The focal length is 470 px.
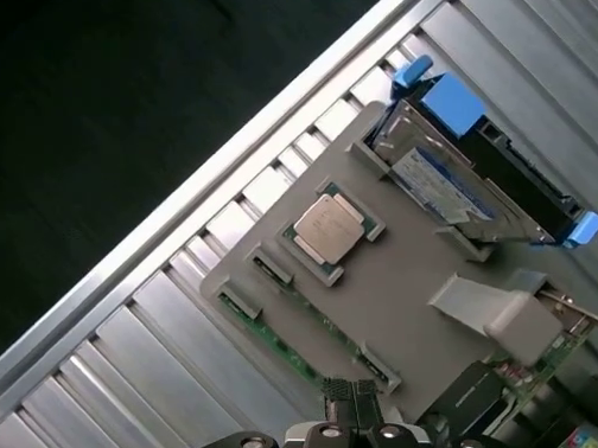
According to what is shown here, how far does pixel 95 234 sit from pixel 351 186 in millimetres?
1047

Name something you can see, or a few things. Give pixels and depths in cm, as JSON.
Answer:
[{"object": "grey holder", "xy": [412, 283], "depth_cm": 36.2}, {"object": "silver processor chip", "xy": [329, 226], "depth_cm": 35.2}, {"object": "ram", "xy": [267, 336], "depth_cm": 34.7}]

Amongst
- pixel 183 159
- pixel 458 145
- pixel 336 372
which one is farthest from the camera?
pixel 183 159

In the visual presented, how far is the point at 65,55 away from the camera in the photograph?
1.27 m

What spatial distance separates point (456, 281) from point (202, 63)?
1087 millimetres

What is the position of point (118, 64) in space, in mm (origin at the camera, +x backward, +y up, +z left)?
(-1266, 427, 482)

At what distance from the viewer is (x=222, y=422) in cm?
37.2

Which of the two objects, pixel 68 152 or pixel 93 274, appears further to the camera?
pixel 68 152

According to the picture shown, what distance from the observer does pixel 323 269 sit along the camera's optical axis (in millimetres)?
354

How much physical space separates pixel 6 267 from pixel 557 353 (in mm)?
1329

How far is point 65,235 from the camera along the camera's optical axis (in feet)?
4.09

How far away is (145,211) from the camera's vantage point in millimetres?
1241

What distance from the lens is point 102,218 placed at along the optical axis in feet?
4.08

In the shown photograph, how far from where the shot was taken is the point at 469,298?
30.5 centimetres

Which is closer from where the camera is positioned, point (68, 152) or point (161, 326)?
point (161, 326)

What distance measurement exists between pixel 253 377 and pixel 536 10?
38.2 cm

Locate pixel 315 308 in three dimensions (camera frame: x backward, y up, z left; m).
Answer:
(-0.358, -0.065, -0.013)

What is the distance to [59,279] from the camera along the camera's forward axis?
124.0 cm
